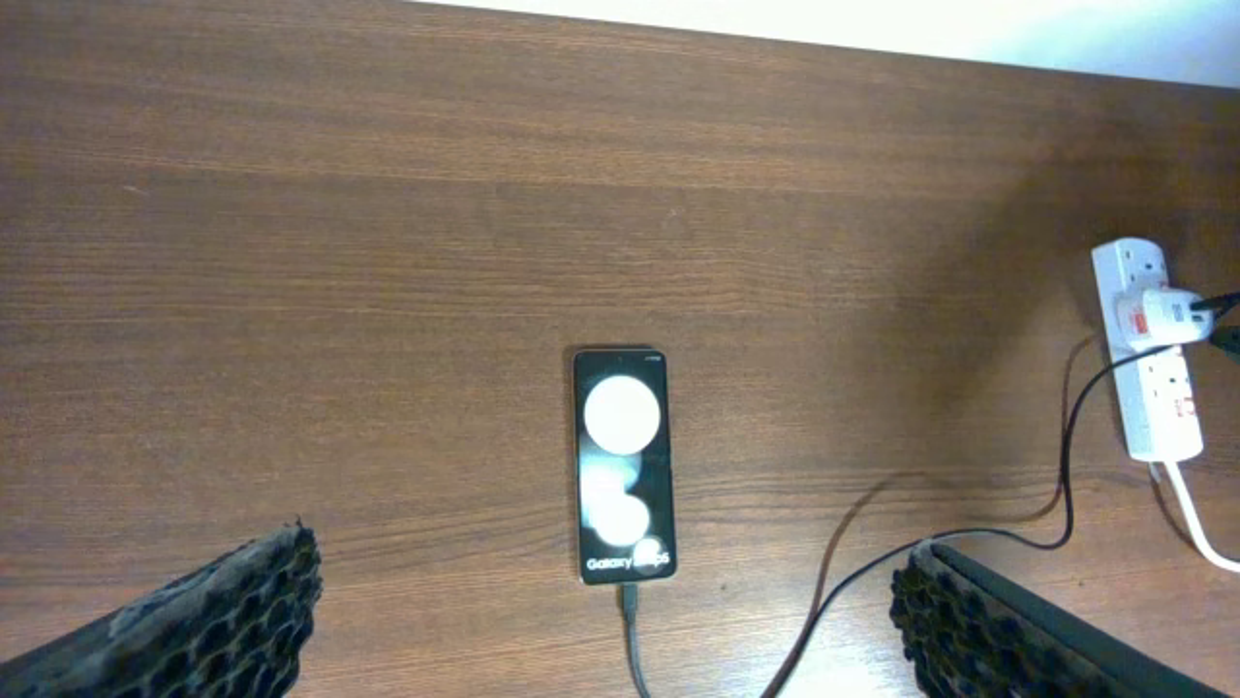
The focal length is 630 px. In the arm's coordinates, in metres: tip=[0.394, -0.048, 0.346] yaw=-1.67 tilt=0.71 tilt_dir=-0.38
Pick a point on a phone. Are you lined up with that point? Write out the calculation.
Phone: at (626, 516)
Where the gripper would land if it went straight down: (497, 508)
Error right in the picture ~ 0.091 m
Error up in the picture ~ -0.005 m
Picture right, in the arm's axes = (cos(yaw), sin(yaw)) = (cos(-1.67), sin(-1.67)) = (-0.099, -0.995)
Picture up, in the arm's axes = (-sin(yaw), cos(yaw)) = (0.995, -0.099)
Move = error right * picture right + error up * picture up = 0.091 * (-0.099, -0.995) + (-0.005) * (0.995, -0.099) = (-0.014, -0.090) m
Goal = tip + move = (0.394, -0.048) + (-0.014, -0.090) = (0.380, -0.138) m
Distance to move = sqrt((-0.014)**2 + (-0.090)**2) = 0.091 m
Lined up (within 0.02 m)? 0.091 >= 0.02, so no
